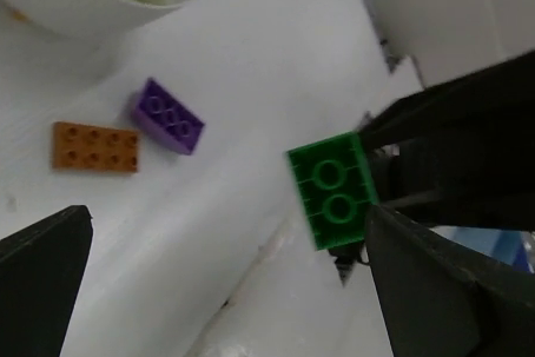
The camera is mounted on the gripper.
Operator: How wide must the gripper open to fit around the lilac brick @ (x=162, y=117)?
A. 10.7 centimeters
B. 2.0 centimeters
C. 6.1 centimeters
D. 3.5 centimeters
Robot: D. 3.5 centimeters
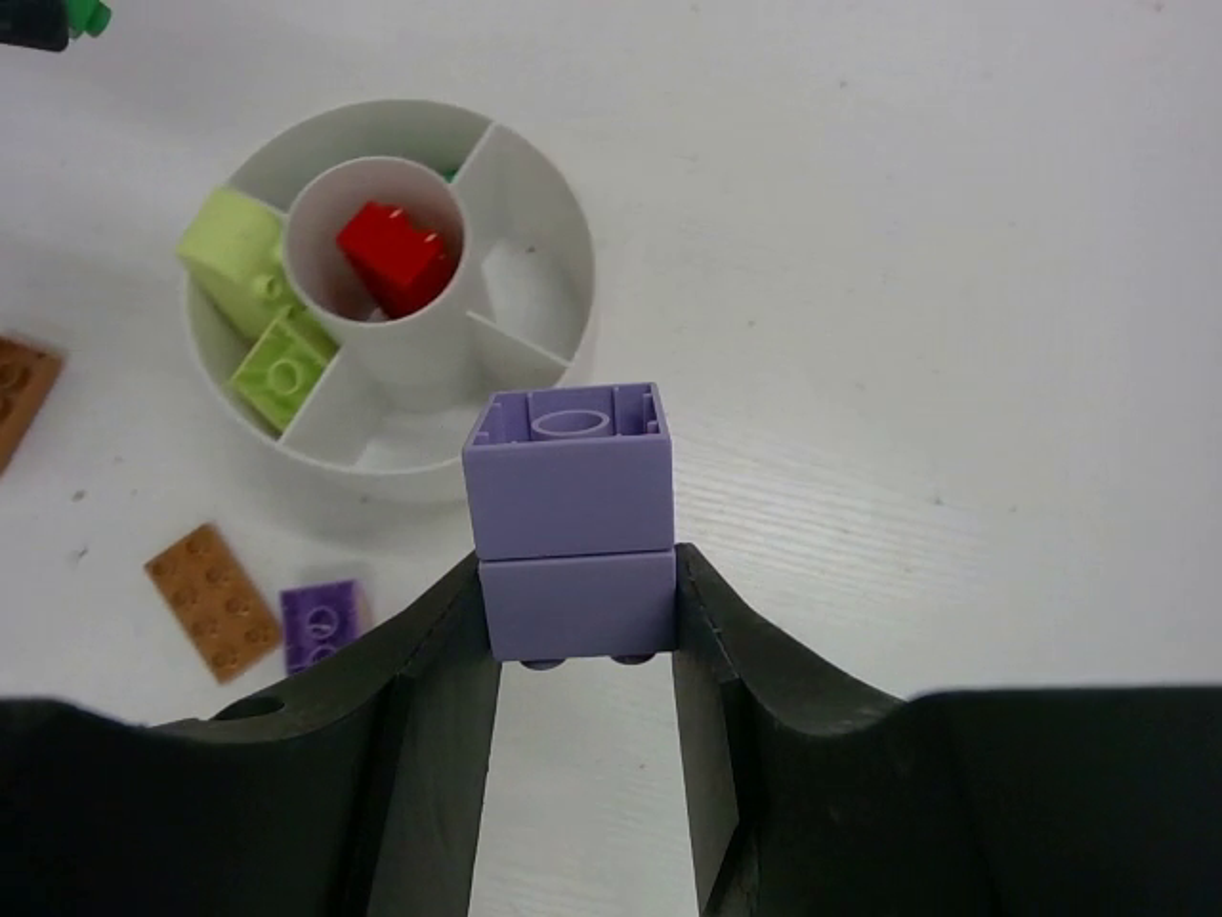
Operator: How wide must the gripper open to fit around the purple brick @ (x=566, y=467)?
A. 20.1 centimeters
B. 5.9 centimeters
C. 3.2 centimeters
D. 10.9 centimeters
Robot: C. 3.2 centimeters
